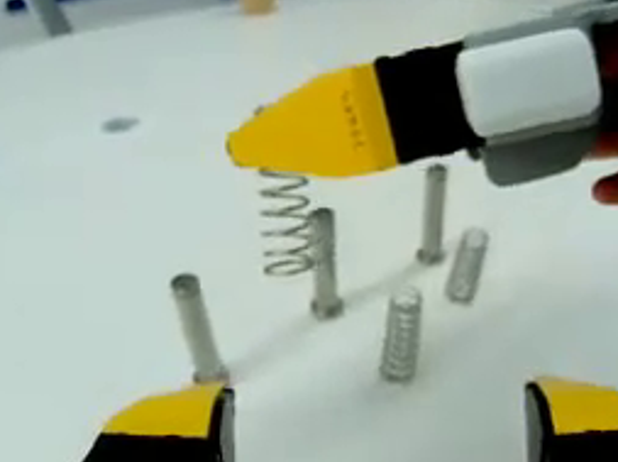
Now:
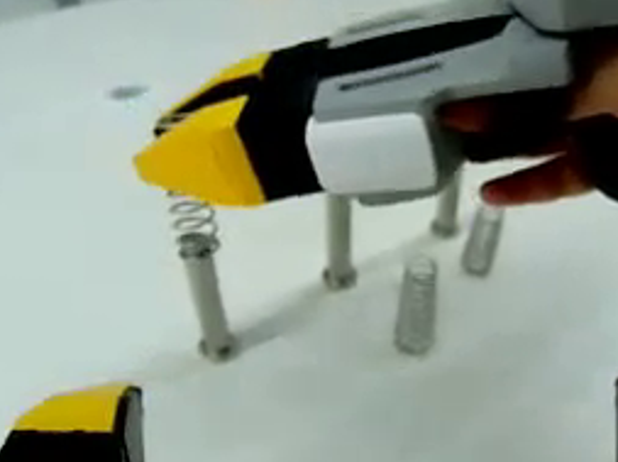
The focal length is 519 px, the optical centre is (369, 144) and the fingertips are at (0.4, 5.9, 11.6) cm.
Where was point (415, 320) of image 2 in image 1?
[400, 348]
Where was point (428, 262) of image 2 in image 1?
[413, 292]
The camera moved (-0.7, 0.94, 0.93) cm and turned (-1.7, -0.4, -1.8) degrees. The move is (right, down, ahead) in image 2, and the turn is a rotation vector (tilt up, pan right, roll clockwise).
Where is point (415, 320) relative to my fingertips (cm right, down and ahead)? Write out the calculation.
Same point in image 1: (400, 348)
Lens distortion: small
With the camera's turn undone = (400, 348) rotated by (1.7, 0.4, 1.8) degrees = (397, 331)
Parallax in x = 397 - 415 = -18 px
Pixels from centre = 397 - 369 = 28 px
Depth = (focal length * move right - pixels from centre * move ahead) / parallax = (519 * (-0.7) - 28 * 0.93) / (-18) = (-363.3 - 26.04) / (-18) = -389.34 / (-18) = 21.6 cm
Right of the camera ~ 2.0 cm
Down from the camera ~ 7.7 cm
From the fingertips = (right, down, depth) - fingertips = (2.0, 7.7, 21.6) - (0.4, 5.9, 11.6) = (1.6, 1.8, 10.0) cm
Between the fingers? no
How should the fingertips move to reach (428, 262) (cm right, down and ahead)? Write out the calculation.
Same point in image 1: (413, 292)
Lens distortion: small
With the camera's turn undone = (413, 292) rotated by (1.7, 0.4, 1.8) degrees = (412, 277)
Parallax in x = 412 - 428 = -16 px
Pixels from centre = 412 - 369 = 43 px
Depth = (focal length * move right - pixels from centre * move ahead) / parallax = (519 * (-0.7) - 43 * 0.93) / (-16) = (-363.3 - 39.99) / (-16) = -403.29 / (-16) = 25.2 cm
Right of the camera ~ 2.9 cm
Down from the camera ~ 5.9 cm
From the fingertips = (right, down, depth) - fingertips = (2.9, 5.9, 25.2) - (0.4, 5.9, 11.6) = (2.5, 0.0, 13.6) cm
Between the fingers? no
